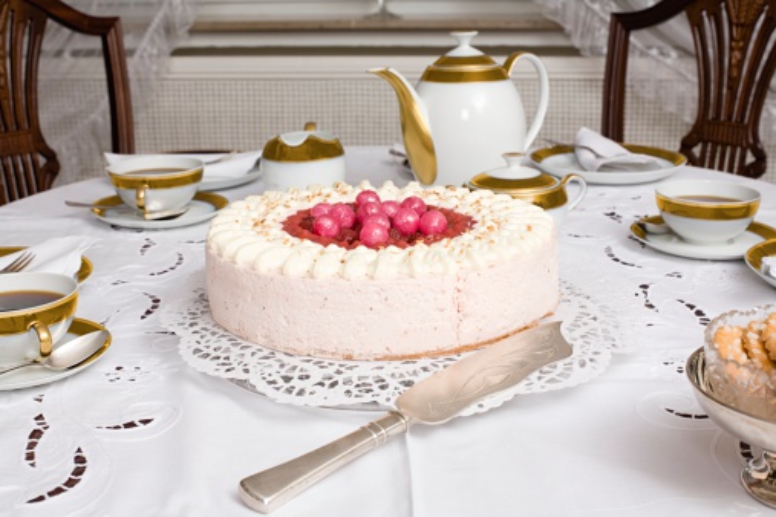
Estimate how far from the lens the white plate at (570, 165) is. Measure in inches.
60.6 inches
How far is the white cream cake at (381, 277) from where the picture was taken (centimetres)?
103.2 centimetres
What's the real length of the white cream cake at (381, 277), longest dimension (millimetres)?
278 millimetres
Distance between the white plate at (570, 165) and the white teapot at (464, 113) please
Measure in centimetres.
20.4 centimetres
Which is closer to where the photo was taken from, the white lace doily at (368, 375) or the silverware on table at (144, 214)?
the white lace doily
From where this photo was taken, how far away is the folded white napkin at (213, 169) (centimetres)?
151.0 centimetres
